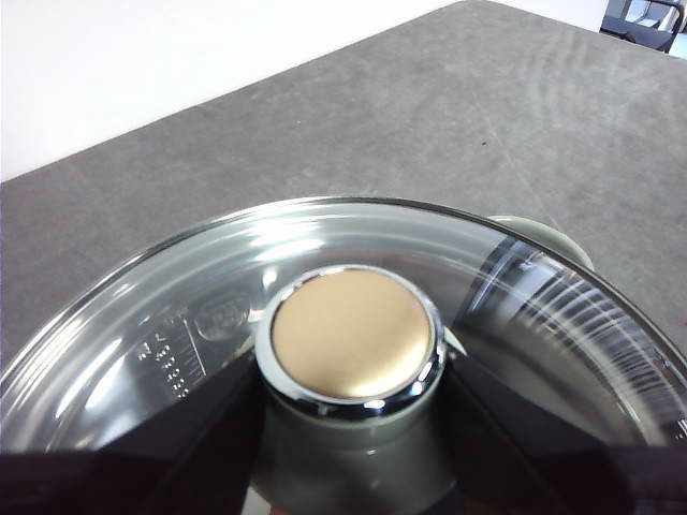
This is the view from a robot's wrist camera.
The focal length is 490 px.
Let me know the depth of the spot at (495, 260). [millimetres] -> I'd say 203 mm.
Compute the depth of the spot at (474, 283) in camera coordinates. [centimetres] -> Depth: 20.4 cm.
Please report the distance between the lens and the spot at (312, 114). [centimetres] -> About 55.8 cm.
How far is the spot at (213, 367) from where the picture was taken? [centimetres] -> Depth: 18.9 cm.
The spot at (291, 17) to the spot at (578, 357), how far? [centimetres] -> Roughly 56.6 cm in a straight line.
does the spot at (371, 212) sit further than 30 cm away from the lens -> no
